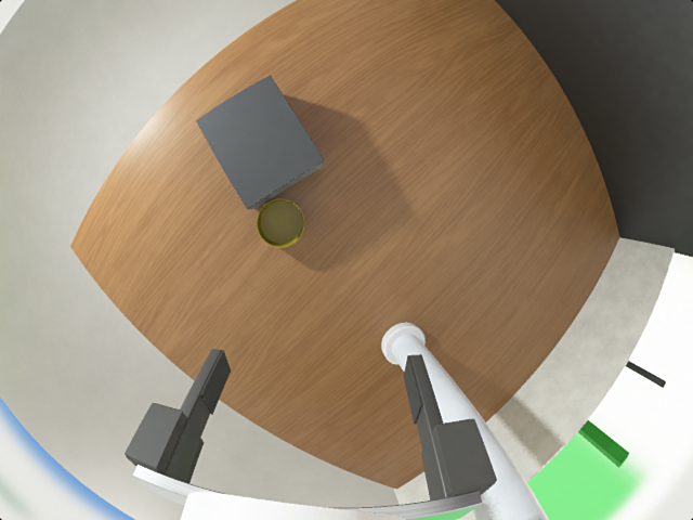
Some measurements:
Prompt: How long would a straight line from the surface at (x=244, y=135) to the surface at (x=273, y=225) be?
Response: 159 millimeters.

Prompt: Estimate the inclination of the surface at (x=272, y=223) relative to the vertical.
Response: 90 degrees.

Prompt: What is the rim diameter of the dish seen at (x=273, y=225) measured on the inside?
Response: 75 millimeters.

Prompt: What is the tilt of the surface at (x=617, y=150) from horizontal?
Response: 90 degrees.

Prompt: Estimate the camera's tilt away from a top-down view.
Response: 14 degrees.

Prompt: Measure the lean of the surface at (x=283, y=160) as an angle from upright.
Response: 90 degrees.

